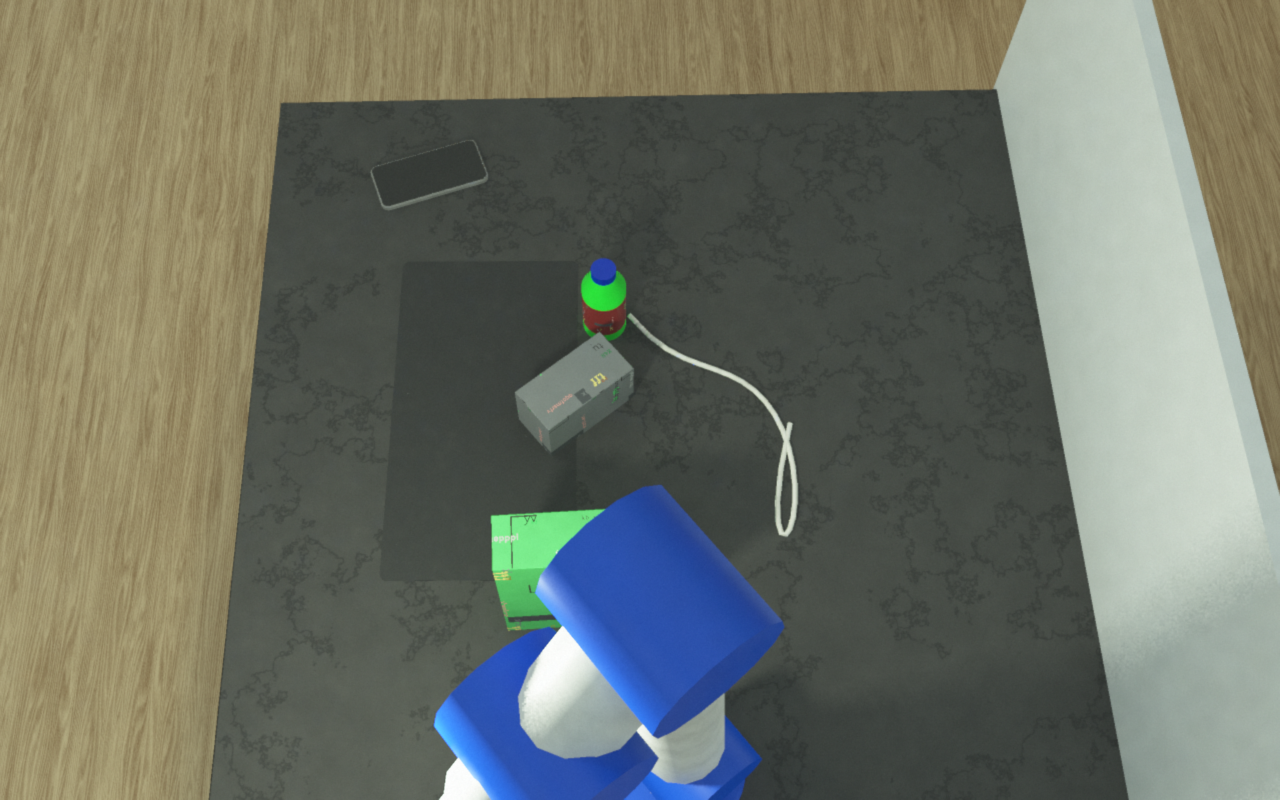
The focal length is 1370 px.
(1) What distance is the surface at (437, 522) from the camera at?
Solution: 1.60 meters from the camera.
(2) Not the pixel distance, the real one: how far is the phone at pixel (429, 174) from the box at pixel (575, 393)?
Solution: Straight line: 0.42 meters.
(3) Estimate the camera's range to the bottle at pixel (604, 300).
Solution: 1.63 meters, roughly.
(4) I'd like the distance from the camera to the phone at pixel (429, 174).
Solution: Depth: 1.81 meters.
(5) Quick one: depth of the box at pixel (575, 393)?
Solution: 1.59 meters.
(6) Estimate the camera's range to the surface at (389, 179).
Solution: The surface at (389, 179) sits about 1.80 meters away.
